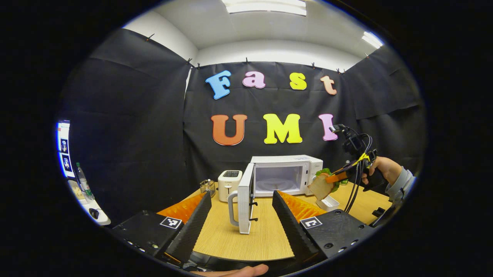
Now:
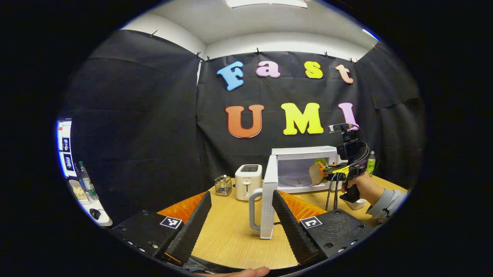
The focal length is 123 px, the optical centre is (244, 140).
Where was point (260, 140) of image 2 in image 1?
[242, 148]
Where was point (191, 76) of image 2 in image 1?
[181, 83]
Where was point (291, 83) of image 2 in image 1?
[275, 94]
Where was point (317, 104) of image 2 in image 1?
[298, 115]
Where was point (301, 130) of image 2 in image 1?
[281, 139]
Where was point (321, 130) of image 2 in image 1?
[300, 140]
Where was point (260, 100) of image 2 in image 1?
[244, 110]
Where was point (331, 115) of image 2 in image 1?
[311, 125]
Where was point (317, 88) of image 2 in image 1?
[299, 100]
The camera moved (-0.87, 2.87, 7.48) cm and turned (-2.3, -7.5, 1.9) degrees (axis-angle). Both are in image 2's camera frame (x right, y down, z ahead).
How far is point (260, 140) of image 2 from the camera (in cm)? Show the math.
In image 1: (242, 148)
Lens distortion: small
Without the rotation = (242, 148) rotated by (2.3, 7.5, -1.9) degrees = (258, 143)
Parallax in y = 143 - 140 = 3 px, too small to triangulate
Depth by eye: about 93.7 cm
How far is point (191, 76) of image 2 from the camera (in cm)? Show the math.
In image 1: (181, 83)
Lens distortion: too large to triangulate
Depth by eye: about 86.2 cm
